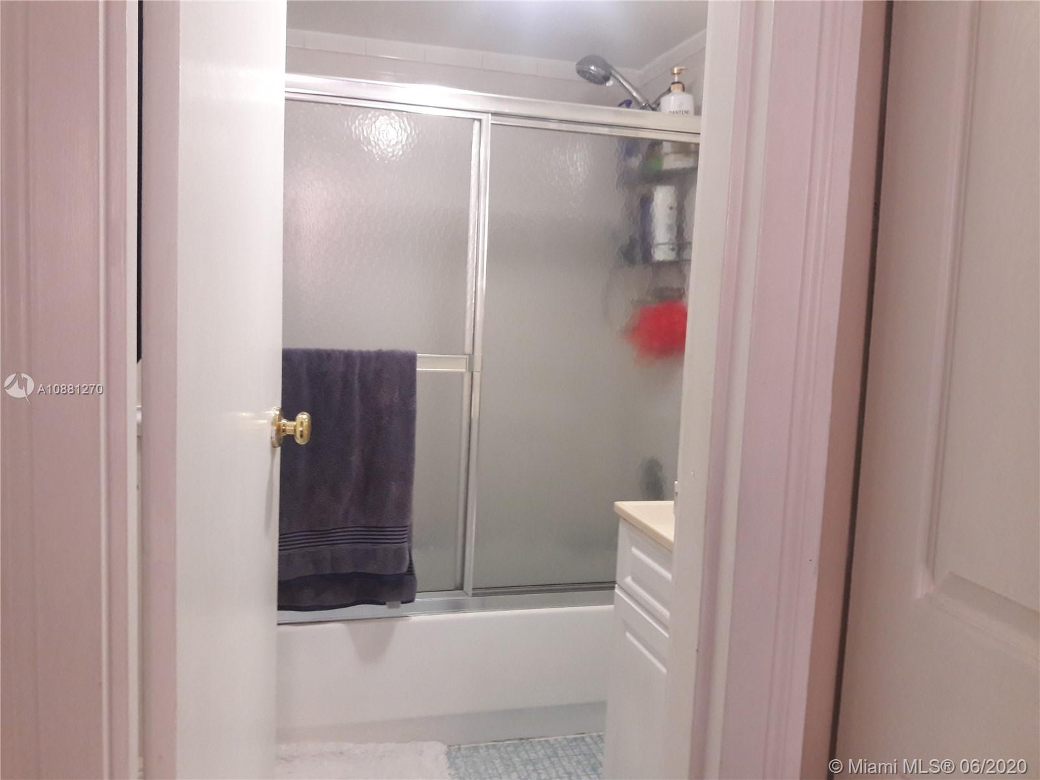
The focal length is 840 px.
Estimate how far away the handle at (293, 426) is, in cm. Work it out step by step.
Edge pixels: (271, 428), (311, 428)
True size: about 6.9 cm
Size in the image = 311 - 271 = 40 px
Distance = focal length * true size / size in the image = 840 * 6.9 / 40 = 144.9 cm
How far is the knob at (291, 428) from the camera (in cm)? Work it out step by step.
Edge pixels: (271, 428), (311, 428)
True size: about 7.0 cm
Size in the image = 311 - 271 = 40 px
Distance = focal length * true size / size in the image = 840 * 7.0 / 40 = 147.0 cm
